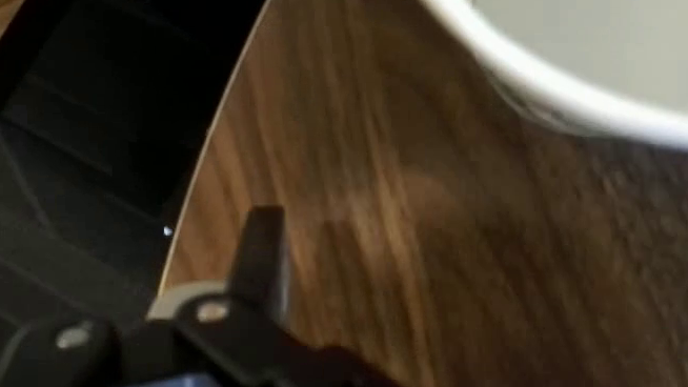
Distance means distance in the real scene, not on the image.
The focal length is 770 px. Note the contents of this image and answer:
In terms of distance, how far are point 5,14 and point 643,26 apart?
42.2 centimetres

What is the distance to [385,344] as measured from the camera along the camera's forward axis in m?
0.198

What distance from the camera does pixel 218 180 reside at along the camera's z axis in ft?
0.676

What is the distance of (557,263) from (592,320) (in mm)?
16

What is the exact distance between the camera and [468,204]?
19.6 centimetres

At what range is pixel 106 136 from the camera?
1344 mm

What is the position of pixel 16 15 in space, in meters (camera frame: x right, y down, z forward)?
(-0.214, -0.117, 0.500)

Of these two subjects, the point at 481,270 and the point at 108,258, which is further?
the point at 108,258

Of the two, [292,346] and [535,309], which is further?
[535,309]

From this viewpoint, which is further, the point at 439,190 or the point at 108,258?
the point at 108,258

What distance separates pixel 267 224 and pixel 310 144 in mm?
60

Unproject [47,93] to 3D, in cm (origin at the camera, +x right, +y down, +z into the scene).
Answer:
(-52.5, -17.9, 136.2)

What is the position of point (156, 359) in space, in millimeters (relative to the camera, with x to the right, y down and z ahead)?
(-27, 24, 113)

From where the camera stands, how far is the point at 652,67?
0.189 metres

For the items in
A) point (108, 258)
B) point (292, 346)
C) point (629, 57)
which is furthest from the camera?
point (108, 258)

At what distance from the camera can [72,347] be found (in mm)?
105

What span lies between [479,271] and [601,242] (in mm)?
31

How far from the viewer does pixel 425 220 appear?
0.197 m

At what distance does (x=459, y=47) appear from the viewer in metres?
0.197

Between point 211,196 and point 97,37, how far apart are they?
1.238 m

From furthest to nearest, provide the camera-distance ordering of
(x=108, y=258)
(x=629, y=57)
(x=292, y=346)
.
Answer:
(x=108, y=258), (x=629, y=57), (x=292, y=346)

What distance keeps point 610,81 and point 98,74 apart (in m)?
1.270

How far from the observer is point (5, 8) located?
485 millimetres
